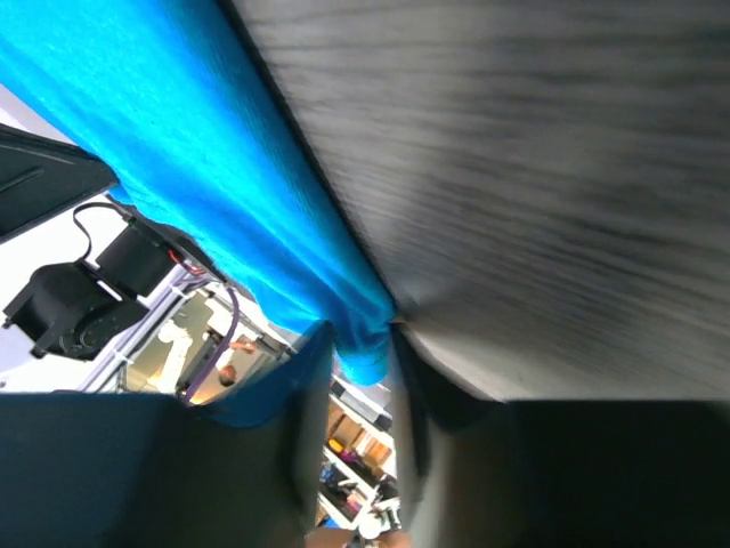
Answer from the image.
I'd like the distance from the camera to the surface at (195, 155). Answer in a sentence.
Along the camera's viewing axis, the surface at (195, 155) is 10.9 centimetres out.
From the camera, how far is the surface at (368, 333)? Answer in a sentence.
The camera's distance to the surface at (368, 333) comes out to 13.7 centimetres.
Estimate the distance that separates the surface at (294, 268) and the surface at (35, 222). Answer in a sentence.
The straight-line distance between the surface at (294, 268) and the surface at (35, 222) is 19.2 centimetres.
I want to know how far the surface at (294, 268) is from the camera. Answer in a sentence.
From the lens, the surface at (294, 268) is about 13.1 centimetres away.
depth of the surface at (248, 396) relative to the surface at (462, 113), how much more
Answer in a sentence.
Behind the surface at (462, 113), at a greater camera distance, sits the surface at (248, 396), by 3.0 centimetres.
